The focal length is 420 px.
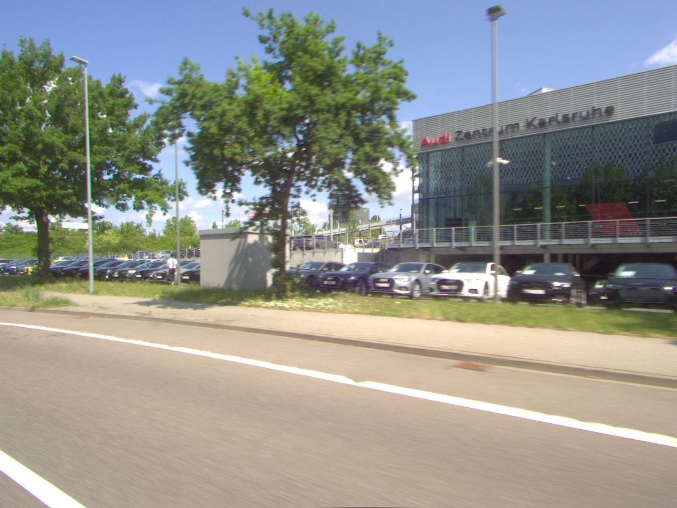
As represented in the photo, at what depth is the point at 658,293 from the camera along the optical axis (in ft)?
32.6

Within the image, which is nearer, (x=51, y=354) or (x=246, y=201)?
(x=51, y=354)

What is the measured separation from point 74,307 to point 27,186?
10.0 metres

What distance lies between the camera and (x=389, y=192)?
1382 centimetres

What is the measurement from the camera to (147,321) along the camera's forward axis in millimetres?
11447

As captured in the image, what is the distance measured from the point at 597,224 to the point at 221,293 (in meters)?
21.9

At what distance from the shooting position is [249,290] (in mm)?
16719

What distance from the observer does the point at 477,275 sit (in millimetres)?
13371

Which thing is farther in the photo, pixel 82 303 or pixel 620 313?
pixel 82 303

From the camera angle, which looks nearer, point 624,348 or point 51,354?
point 624,348

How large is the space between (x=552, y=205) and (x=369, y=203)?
34736mm

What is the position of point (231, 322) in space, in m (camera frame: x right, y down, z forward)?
(-2.63, 1.63, 10.45)

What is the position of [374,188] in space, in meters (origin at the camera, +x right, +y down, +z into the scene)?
(1.18, -2.01, 13.30)

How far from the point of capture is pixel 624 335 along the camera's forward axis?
7.28m

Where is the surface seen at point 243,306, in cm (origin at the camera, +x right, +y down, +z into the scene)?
(-296, 160, 1323)

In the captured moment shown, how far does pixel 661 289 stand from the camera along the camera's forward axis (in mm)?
9647

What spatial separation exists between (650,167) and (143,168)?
84.9m

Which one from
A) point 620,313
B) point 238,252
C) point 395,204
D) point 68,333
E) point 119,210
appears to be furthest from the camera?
point 119,210

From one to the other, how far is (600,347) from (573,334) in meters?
1.05

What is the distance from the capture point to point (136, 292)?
18.3 meters

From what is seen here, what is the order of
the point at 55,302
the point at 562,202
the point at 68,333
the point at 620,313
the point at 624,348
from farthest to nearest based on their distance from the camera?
1. the point at 562,202
2. the point at 55,302
3. the point at 68,333
4. the point at 620,313
5. the point at 624,348

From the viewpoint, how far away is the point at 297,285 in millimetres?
14360

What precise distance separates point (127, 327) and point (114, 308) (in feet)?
12.6
